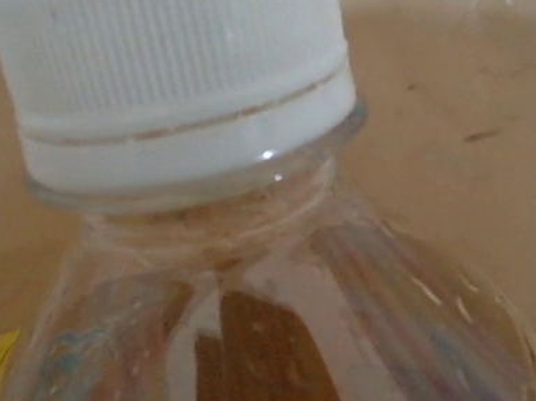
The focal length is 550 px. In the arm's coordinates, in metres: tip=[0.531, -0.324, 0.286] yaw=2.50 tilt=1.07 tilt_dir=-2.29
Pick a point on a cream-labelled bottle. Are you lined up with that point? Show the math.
Cream-labelled bottle: pixel (237, 331)
Going straight down, the gripper lands at: (264, 358)
Error right in the image ≈ -0.008 m
Error up in the image ≈ -0.006 m, after correcting for the viewing angle (in raw pixels, the point is above the landing spot)
Image right, in the arm's axes = (cos(yaw), sin(yaw)) = (cos(2.50), sin(2.50)) = (-0.801, 0.598)
Image up, in the arm's axes = (-sin(yaw), cos(yaw)) = (-0.598, -0.801)
Move = error right * image right + error up * image up = -0.008 * (-0.801, 0.598) + (-0.006) * (-0.598, -0.801) = (0.010, 0.000) m
New position = tip + move = (0.531, -0.324) + (0.010, 0.000) = (0.541, -0.324) m
Length of the move = sqrt(0.010^2 + 0.000^2) = 0.010 m
Lined up (within 0.02 m)? 0.010 < 0.02, so yes
